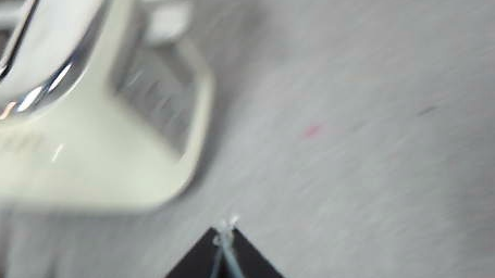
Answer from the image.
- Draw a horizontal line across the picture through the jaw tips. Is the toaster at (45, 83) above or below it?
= above
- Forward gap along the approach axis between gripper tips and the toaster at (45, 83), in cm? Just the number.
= 14.8
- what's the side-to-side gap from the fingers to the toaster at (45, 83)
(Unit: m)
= left by 0.102
